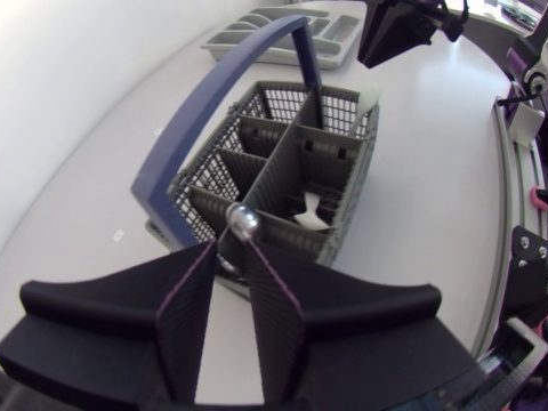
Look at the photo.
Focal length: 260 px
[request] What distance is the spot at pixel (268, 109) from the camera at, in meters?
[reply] around 0.317 meters
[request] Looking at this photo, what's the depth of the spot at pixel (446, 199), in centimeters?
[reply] around 29.1 centimeters
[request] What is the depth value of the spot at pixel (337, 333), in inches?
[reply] around 1.8 inches
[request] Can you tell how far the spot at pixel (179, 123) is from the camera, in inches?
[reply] around 4.6 inches
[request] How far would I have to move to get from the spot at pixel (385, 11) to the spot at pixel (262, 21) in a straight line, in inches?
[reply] around 21.6 inches
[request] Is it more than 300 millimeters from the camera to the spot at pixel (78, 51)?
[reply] yes
